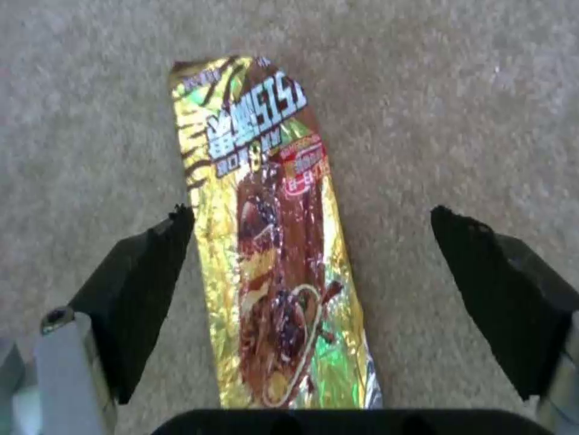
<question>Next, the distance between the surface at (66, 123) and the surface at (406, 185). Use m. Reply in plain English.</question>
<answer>The surface at (66, 123) and the surface at (406, 185) sit about 0.194 m from each other.</answer>
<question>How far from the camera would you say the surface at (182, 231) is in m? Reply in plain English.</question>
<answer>Measured from the camera, the surface at (182, 231) is 0.112 m away.</answer>
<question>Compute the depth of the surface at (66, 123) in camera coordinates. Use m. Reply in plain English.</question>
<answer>Measured from the camera, the surface at (66, 123) is 0.170 m away.</answer>
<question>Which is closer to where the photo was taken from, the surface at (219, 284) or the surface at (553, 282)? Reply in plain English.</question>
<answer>Looking at the surface at (219, 284) and the surface at (553, 282), the camera sits closer to the surface at (553, 282).</answer>
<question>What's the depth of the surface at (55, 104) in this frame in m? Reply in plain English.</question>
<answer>The surface at (55, 104) is at a depth of 0.171 m.</answer>
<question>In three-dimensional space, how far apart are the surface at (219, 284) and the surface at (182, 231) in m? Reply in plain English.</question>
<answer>Going straight from the surface at (219, 284) to the surface at (182, 231) covers 0.035 m.</answer>
